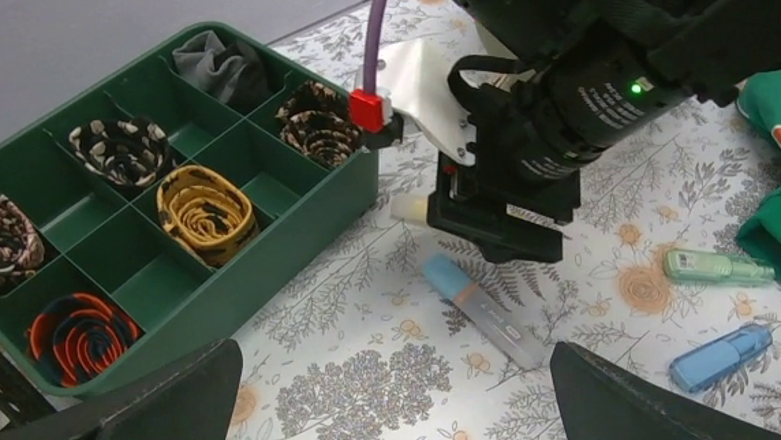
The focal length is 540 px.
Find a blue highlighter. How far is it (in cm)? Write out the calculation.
Position in the image: (706, 365)
Edges: (714, 341), (730, 374)
Size in the image = sqrt((730 - 714)^2 + (374 - 341)^2) = 37 px
Actual size ≈ 2.6 cm
Distance = focal length * actual size / size in the image = 540 * 2.6 / 37 = 37.9 cm
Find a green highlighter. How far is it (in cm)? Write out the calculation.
Position in the image: (682, 264)
Edges: (663, 265), (773, 269)
Size in the image = sqrt((773 - 663)^2 + (269 - 265)^2) = 110 px
Actual size ≈ 8.8 cm
Distance = focal length * actual size / size in the image = 540 * 8.8 / 110 = 43.2 cm
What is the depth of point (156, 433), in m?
0.10
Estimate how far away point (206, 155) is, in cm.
43.7
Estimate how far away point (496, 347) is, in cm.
41.2
